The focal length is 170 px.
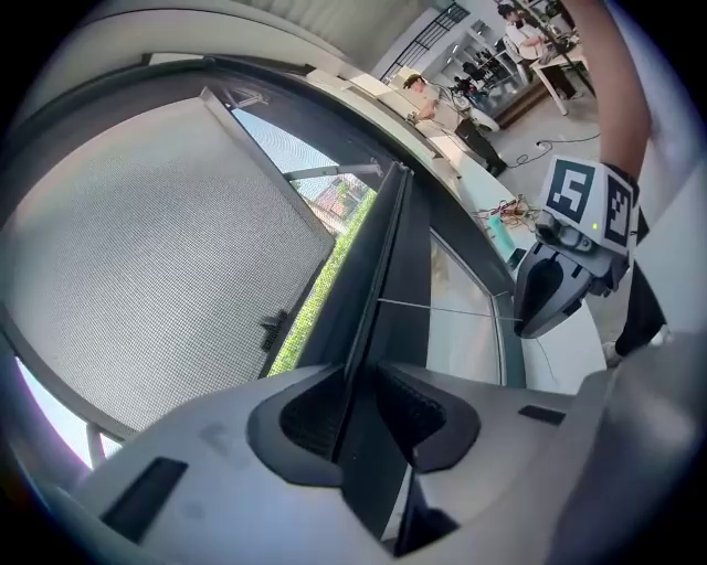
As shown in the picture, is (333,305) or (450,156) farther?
(450,156)

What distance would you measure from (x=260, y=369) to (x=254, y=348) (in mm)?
55

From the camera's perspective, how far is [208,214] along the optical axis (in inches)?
12.68

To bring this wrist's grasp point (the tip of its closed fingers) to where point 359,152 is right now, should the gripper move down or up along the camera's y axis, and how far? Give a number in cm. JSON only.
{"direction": "up", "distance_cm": 39.5}

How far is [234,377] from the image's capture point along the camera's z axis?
307 millimetres

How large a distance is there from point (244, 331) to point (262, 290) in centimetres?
11.6

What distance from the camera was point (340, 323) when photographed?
115 millimetres

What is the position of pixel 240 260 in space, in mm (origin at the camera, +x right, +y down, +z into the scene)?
(-304, -52, 380)

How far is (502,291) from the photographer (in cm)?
61.5

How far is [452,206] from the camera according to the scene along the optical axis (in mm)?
449

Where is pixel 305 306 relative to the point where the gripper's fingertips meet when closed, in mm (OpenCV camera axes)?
(-170, 25, 392)

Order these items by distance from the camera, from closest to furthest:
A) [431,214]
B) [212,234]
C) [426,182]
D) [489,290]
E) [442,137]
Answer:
1. [212,234]
2. [426,182]
3. [431,214]
4. [489,290]
5. [442,137]

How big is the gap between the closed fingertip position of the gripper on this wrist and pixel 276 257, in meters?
0.45

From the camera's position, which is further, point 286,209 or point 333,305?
point 286,209

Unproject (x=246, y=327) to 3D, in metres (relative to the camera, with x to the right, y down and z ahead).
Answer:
(-0.274, 0.115, 0.362)

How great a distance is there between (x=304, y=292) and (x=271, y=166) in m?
0.43

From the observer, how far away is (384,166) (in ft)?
1.27

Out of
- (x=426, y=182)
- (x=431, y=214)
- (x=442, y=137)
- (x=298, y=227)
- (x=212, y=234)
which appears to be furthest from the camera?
(x=442, y=137)

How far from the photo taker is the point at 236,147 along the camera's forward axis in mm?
379

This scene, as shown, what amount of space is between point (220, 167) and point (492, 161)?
3161mm

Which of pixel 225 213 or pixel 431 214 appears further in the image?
pixel 431 214

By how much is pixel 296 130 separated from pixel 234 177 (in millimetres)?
226

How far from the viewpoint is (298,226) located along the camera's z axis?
1.792ft

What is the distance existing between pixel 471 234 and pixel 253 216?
27.19 inches

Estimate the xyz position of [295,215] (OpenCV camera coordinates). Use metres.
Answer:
(-0.216, -0.227, 0.541)

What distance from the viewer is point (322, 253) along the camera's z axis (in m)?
0.60

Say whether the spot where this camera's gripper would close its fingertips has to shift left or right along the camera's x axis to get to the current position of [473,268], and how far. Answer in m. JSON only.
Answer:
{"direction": "right", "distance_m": 0.446}
